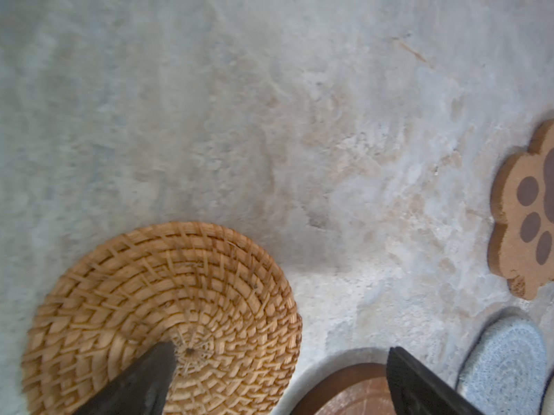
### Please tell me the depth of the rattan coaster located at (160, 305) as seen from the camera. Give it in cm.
Roughly 9 centimetres

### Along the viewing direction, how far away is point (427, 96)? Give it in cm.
Roughly 14 centimetres

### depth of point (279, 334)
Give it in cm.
Roughly 11 centimetres

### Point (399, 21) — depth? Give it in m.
Roughly 0.13 metres

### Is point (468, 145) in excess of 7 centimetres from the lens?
Yes

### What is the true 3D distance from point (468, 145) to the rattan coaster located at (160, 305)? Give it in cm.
Roughly 20 centimetres

